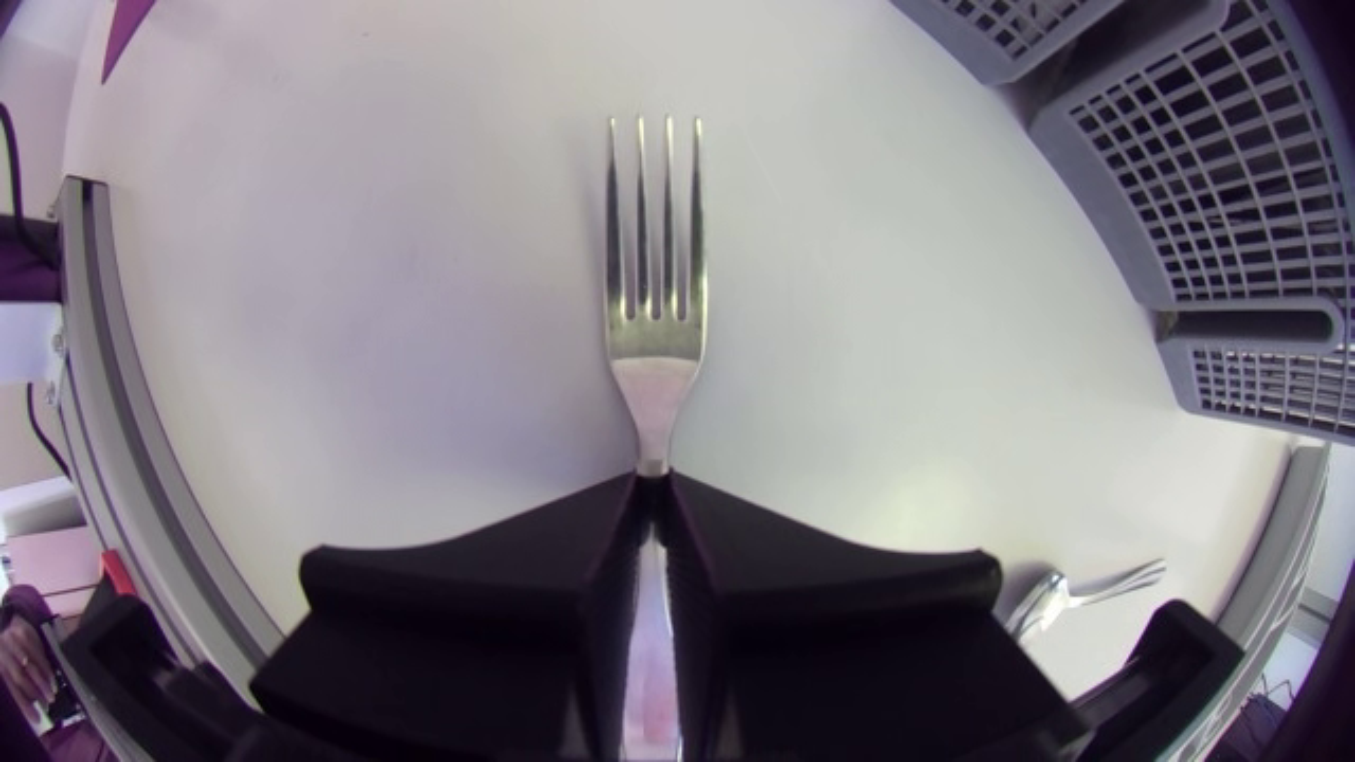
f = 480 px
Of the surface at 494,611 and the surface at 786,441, the surface at 786,441 is lower.
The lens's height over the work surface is 11.6 centimetres.
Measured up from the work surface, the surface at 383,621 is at 7.8 centimetres.
